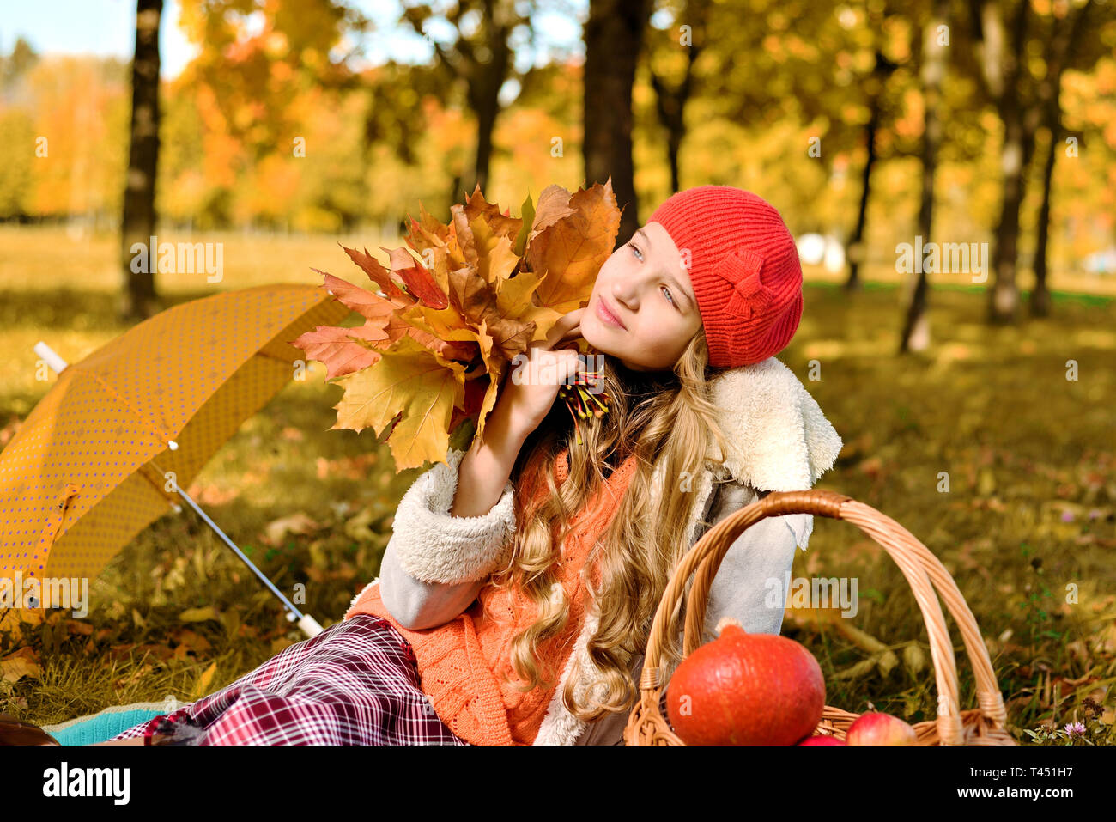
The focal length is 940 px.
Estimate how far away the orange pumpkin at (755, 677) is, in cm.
178.8
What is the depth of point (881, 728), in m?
1.79
